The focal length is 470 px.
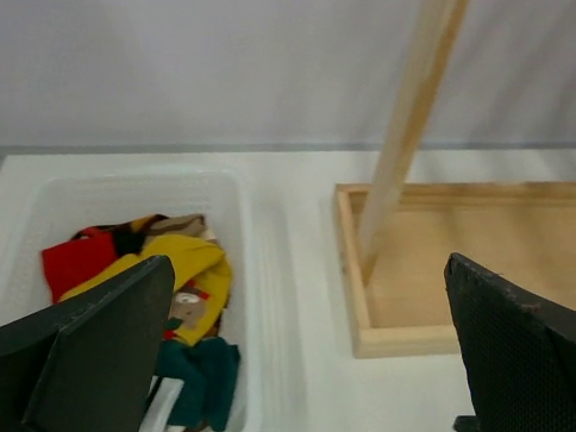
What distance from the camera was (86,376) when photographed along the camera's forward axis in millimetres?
96

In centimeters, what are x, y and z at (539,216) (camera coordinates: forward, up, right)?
(70.4, 0.0, 38.9)

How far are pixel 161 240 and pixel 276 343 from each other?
0.607 ft

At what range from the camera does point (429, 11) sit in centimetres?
33.9

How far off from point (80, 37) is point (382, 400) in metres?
0.604

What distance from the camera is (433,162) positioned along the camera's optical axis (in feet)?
2.551

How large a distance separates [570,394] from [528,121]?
835 millimetres

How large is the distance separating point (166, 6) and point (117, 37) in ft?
0.280

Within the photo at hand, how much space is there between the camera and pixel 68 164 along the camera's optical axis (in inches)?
29.14

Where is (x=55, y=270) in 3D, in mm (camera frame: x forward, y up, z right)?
(533, -62, -264)

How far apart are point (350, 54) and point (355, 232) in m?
0.261

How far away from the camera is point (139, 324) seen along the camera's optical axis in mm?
123

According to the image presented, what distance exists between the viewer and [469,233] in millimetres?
677

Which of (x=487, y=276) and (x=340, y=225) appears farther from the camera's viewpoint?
(x=340, y=225)

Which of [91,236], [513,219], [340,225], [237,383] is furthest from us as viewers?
[513,219]

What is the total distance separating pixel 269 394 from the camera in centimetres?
52.8

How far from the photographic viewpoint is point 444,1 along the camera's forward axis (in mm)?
313

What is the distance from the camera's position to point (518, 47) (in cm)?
67.6

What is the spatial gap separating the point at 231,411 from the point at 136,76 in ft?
1.580

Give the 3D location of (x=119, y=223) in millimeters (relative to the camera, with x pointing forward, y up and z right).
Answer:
(628, -9, -225)

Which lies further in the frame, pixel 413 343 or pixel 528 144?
pixel 528 144

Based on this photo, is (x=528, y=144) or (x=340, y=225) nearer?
(x=340, y=225)

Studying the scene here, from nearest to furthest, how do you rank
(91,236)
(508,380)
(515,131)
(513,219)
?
(508,380), (91,236), (513,219), (515,131)
